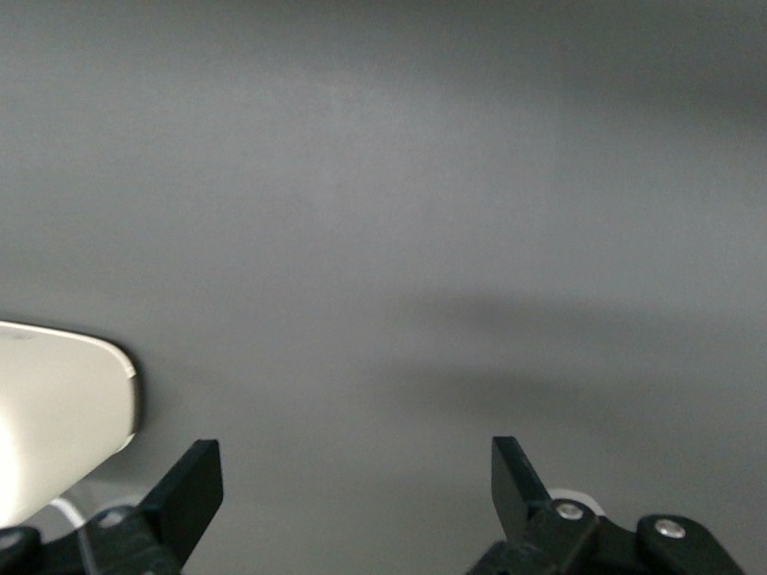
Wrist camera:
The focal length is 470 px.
1. you're the gripper. is the toaster seen at x=62, y=405 less than 200mm from your fingertips?
Nope.
